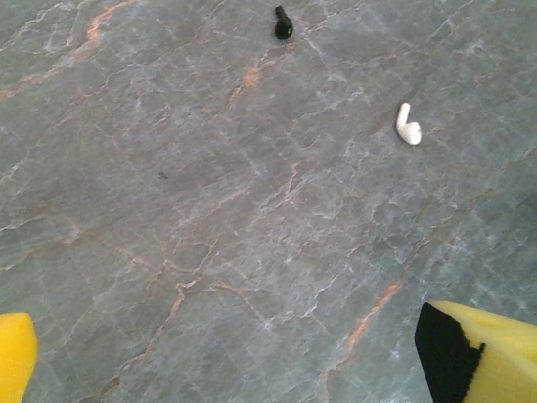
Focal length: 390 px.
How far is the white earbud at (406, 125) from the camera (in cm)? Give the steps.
Physical size ≈ 2.9 cm
Endpoints: (399, 109), (416, 144)
Apparent size = sqrt((416 - 399)^2 + (144 - 109)^2) = 39 px
Depth = focal length * physical size / apparent size = 390 * 2.9 / 39 = 29.0 cm
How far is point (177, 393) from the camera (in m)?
0.197
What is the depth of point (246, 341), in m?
0.212
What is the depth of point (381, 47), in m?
0.306
